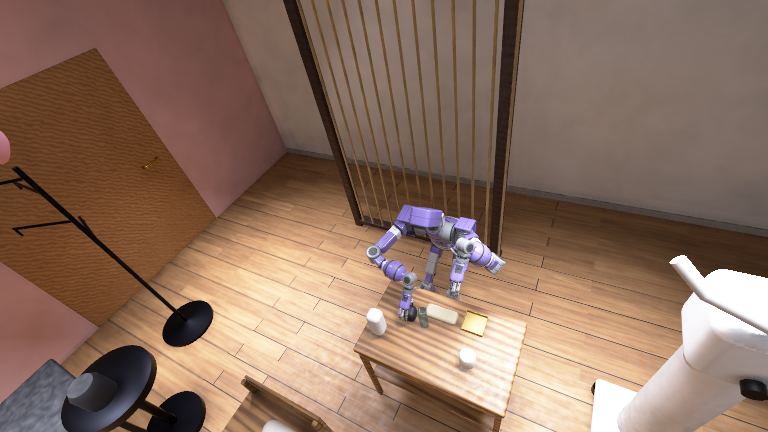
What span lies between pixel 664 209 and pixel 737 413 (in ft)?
5.737

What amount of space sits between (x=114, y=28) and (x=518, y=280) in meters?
4.265

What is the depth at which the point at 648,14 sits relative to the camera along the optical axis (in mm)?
2406

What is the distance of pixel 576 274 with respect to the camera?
3.090 m

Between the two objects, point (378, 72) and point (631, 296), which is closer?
point (631, 296)

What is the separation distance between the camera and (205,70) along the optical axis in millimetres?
3978

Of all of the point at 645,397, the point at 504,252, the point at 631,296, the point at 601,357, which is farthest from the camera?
the point at 504,252

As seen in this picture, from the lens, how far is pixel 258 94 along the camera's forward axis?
469.3 centimetres

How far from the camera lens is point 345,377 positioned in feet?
9.166

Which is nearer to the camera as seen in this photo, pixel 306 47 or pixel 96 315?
pixel 306 47

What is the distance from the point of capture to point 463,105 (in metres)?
3.512

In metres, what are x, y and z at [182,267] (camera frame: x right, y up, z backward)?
(-2.285, -0.584, -3.987)

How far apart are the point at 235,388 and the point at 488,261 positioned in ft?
7.844

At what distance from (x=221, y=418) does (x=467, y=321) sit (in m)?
2.090

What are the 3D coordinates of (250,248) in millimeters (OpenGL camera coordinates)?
(-1526, -371, -4019)

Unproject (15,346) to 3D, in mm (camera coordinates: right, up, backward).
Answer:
(-3161, -1119, -3016)

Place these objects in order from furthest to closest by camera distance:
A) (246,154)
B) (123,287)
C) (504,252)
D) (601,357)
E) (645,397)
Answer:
(246,154)
(123,287)
(504,252)
(601,357)
(645,397)

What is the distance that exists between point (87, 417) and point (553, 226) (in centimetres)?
388.4

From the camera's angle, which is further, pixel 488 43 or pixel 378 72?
pixel 378 72

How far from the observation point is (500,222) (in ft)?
9.590

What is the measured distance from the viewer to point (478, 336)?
6.719 feet

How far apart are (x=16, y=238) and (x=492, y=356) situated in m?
3.761

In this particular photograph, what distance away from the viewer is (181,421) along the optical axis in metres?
2.709
